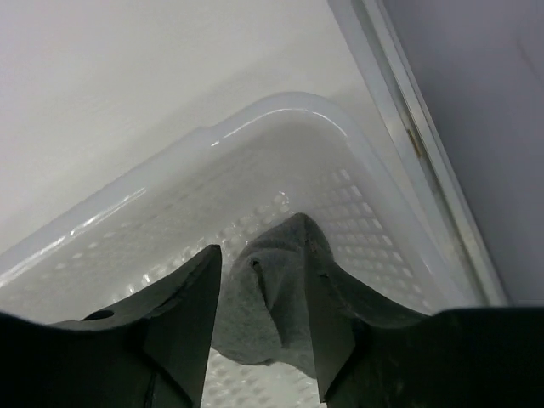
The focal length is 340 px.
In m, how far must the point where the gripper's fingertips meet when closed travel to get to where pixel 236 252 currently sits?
0.12

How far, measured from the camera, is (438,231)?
28.8cm

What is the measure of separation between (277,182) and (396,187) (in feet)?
0.34

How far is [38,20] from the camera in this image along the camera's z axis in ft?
0.82

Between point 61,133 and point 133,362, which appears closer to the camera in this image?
point 133,362

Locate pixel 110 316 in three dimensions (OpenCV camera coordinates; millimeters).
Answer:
(-36, 24, 73)

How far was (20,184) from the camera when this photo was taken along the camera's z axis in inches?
10.19

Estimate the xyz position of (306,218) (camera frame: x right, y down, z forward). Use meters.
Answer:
(0.025, 0.009, 0.253)

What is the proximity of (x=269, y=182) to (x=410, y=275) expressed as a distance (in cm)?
11.5

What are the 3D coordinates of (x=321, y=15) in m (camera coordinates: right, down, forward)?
(0.037, -0.147, 0.256)

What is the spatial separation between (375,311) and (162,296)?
54 mm

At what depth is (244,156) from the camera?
0.581 ft

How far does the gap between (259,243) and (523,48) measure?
0.20m

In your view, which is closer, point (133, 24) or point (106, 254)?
point (106, 254)

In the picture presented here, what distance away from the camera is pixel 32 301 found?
19.0cm

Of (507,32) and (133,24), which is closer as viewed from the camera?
(507,32)

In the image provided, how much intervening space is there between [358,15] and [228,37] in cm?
11.0

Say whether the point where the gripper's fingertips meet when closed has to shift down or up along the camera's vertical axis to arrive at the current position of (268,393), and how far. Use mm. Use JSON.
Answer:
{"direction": "down", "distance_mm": 135}

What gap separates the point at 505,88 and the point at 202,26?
0.706 feet

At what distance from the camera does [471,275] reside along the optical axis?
11.67 inches

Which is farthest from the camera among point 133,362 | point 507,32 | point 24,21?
point 24,21

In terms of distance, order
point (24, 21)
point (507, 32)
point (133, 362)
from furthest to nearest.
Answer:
point (24, 21) > point (507, 32) > point (133, 362)

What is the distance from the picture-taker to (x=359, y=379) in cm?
6.2

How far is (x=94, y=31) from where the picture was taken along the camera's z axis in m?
0.25

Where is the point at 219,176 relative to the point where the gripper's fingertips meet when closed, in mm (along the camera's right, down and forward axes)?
(-24, -36, 35)

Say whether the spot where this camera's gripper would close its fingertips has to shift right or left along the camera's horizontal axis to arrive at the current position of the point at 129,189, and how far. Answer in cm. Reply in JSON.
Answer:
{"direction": "left", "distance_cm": 6.2}

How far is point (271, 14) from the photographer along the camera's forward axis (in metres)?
0.26
